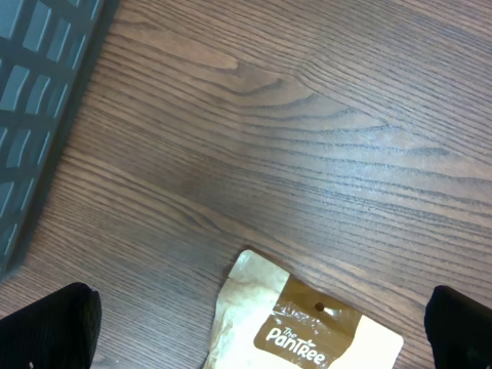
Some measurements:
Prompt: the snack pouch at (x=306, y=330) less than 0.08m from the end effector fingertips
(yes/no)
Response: No

